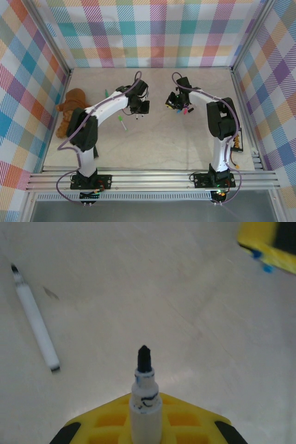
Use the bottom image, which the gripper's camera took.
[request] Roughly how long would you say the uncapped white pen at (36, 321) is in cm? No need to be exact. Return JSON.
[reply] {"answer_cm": 9}
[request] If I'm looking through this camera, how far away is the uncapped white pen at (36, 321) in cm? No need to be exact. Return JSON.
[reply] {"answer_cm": 14}
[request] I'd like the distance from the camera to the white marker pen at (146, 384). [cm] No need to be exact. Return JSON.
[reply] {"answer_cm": 5}
